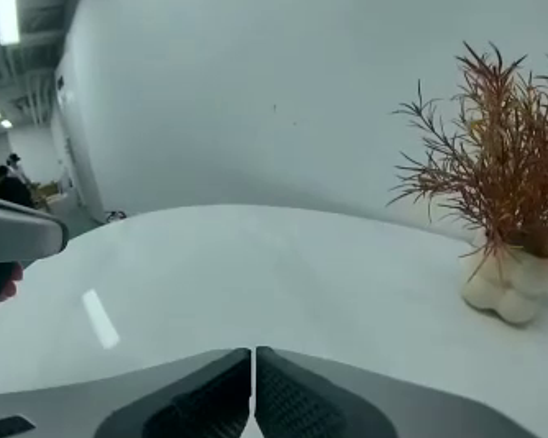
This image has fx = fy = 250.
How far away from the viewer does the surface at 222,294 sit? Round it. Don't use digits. Thirty centimetres
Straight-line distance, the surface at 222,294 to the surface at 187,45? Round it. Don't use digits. Seventy-seven centimetres
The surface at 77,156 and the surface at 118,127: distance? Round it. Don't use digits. Two hundred two centimetres
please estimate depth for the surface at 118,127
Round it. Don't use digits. One hundred thirty-one centimetres
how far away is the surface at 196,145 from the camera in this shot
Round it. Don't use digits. Eighty-one centimetres
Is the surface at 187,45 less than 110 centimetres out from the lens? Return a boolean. True
